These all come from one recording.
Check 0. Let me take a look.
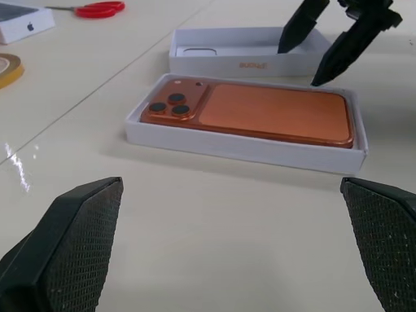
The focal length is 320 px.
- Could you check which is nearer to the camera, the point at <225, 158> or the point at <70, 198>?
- The point at <70, 198>
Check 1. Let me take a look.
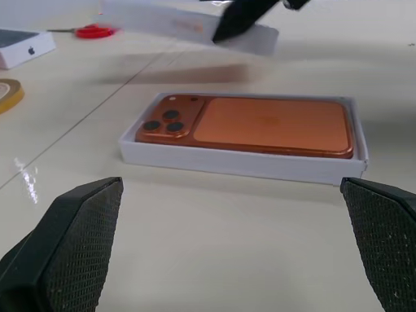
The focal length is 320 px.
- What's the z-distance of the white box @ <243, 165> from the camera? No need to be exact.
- 22 cm
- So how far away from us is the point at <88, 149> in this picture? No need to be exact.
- 28 cm
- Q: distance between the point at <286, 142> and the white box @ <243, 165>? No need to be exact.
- 3 cm
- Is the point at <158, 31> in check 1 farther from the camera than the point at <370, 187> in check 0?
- Yes
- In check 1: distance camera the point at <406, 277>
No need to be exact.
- 7 cm
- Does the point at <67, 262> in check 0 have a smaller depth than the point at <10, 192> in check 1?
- Yes
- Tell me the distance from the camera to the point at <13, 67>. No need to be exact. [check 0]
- 36 cm
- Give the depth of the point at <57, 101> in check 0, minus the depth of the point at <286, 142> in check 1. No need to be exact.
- 9 cm
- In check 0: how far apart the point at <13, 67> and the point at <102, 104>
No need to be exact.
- 14 cm
